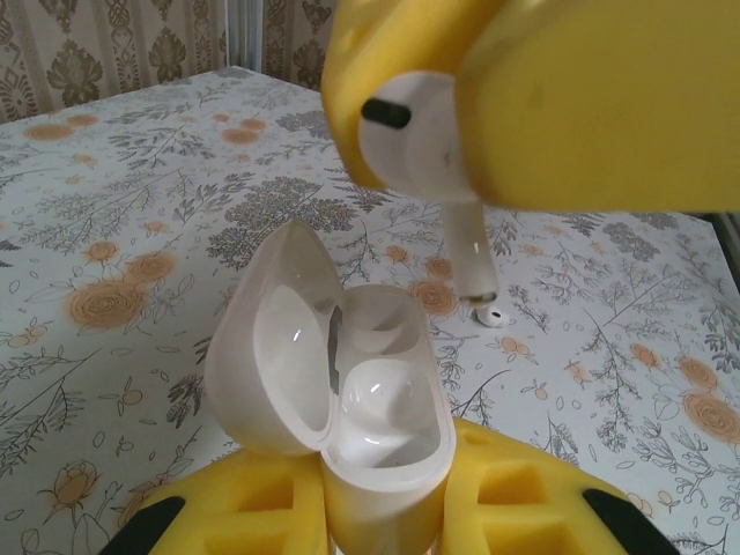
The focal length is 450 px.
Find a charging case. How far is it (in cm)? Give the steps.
Pixel: (322, 369)
Edge pixels: (240, 283), (443, 490)
Apparent size = √((443 - 240)² + (490 - 283)²) = 290 px
Actual size ≈ 4.5 cm
Depth = focal length × actual size / apparent size = 450 × 4.5 / 290 = 7.0 cm
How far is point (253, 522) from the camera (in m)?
0.06
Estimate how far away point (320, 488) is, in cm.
6.5
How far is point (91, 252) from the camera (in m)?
0.32
